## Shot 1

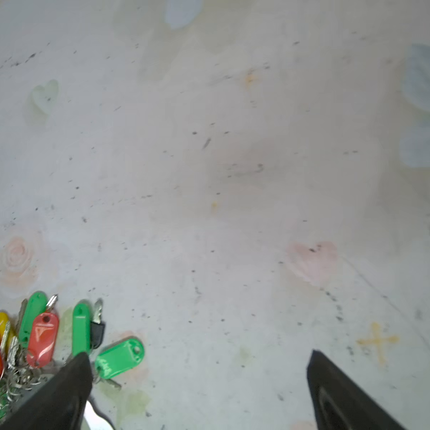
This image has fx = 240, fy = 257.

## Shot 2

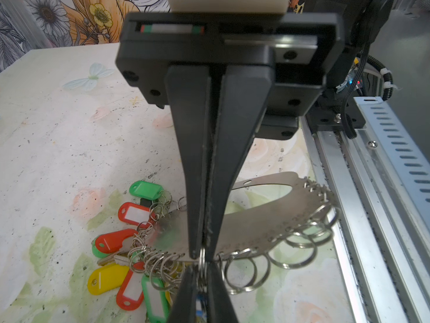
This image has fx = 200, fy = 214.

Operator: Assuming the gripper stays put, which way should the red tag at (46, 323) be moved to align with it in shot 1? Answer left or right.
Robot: Right
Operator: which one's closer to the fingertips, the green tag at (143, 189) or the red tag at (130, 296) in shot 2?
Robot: The red tag
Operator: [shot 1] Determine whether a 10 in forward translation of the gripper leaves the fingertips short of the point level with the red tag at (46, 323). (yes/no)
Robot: No
